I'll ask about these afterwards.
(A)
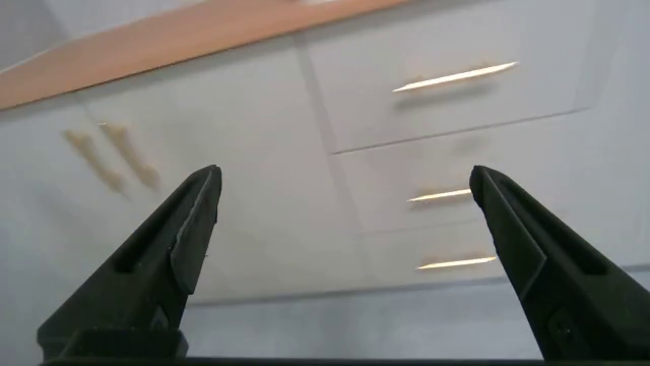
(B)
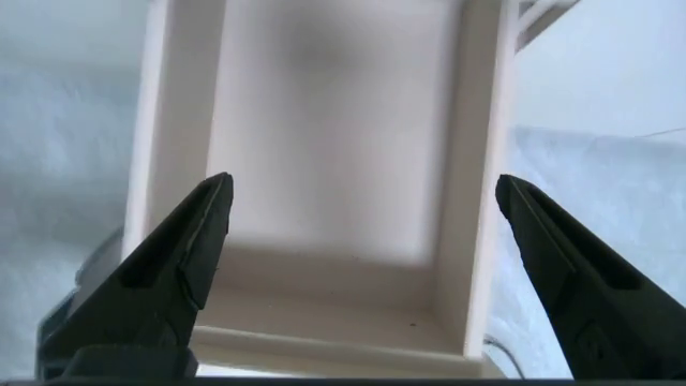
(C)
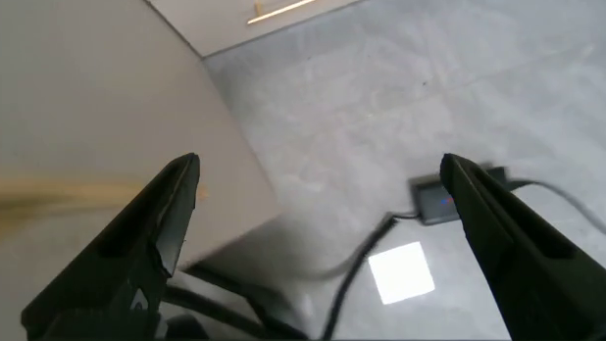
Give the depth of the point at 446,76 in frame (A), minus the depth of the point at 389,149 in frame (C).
-299 millimeters

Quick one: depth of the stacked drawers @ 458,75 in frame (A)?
~498 millimeters

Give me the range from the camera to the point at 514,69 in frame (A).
~505 millimeters

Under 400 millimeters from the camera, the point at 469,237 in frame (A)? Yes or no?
no

